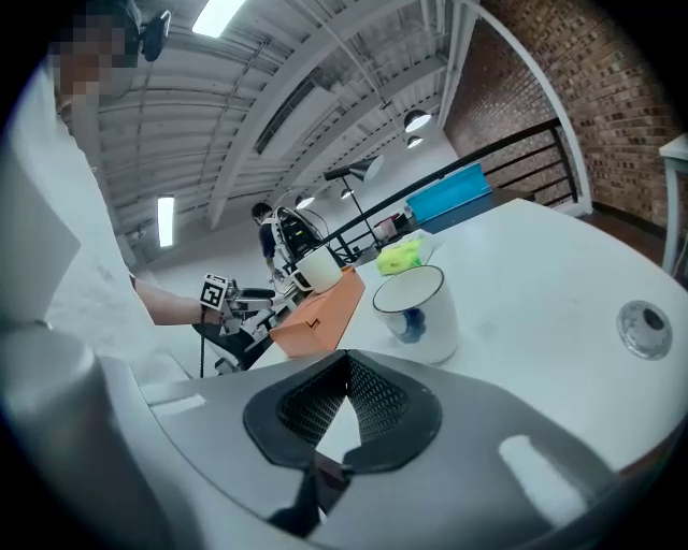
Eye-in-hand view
Give me the range from the camera to the surface at (x=373, y=361).
A) 0.15 m B) 0.09 m C) 0.26 m
B)
what is distance of the surface at (x=280, y=148) to the camera
A) 1.58 m B) 2.22 m C) 3.12 m
B)
Give me the difference in range between the surface at (x=230, y=171) and the surface at (x=383, y=408), the first being farther.
A) 1.97 m B) 5.06 m C) 3.16 m
A)
What distance is the surface at (x=385, y=134) from the camera at?
A) 3.84 m B) 1.93 m
A)
Find the depth of the surface at (x=371, y=136).
A) 4.00 m B) 7.63 m
A)
